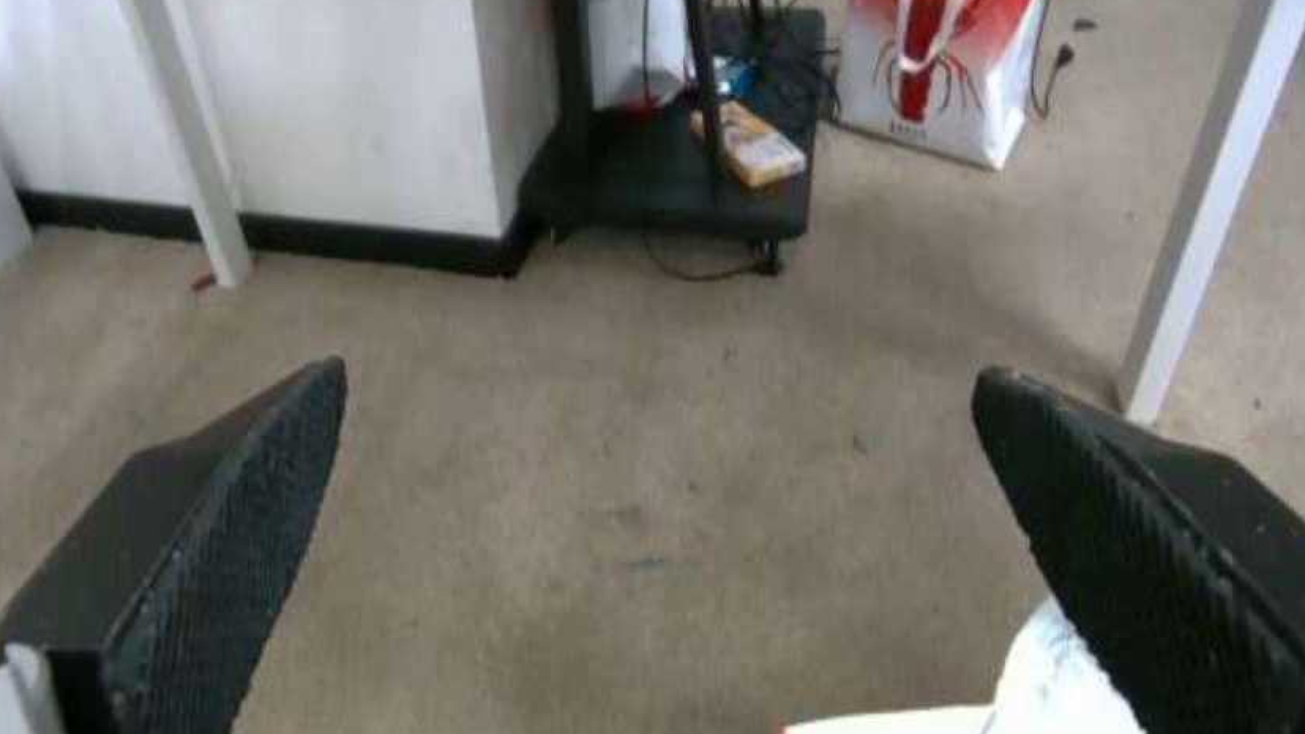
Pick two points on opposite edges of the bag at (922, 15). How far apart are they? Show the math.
Real size ≈ 27.5 cm
Endpoints: (849, 2), (1037, 36)
Size in pixels = √((1037 − 849)² + (36 − 2)²) = 191 px
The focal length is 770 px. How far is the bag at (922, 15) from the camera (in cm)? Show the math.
Depth = focal length × real size ÷ size in pixels = 770 × 27.5 ÷ 191 = 110.9 cm
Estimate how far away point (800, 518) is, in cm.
76.4
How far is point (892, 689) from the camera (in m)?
0.636
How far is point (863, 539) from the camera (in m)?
0.743
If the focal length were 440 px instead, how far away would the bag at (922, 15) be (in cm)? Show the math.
Depth = focal length × real size ÷ size in pixels = 440 × 27.5 ÷ 191 = 63.4 cm
